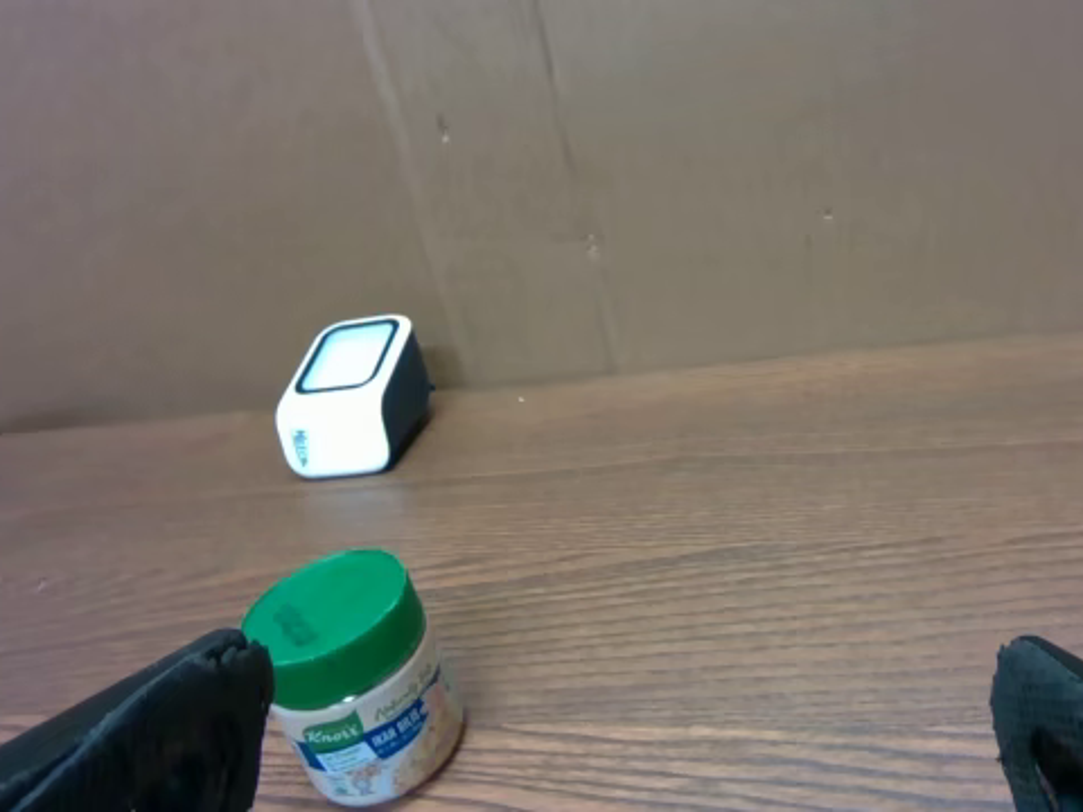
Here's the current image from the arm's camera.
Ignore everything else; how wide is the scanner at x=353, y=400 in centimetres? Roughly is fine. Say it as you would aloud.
Thirteen centimetres
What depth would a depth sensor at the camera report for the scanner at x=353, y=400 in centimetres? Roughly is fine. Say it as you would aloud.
Fifty-five centimetres
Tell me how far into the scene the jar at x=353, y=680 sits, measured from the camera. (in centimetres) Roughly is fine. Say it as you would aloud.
Twenty-seven centimetres
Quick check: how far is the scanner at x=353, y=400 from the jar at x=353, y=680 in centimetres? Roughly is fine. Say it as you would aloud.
Thirty-two centimetres
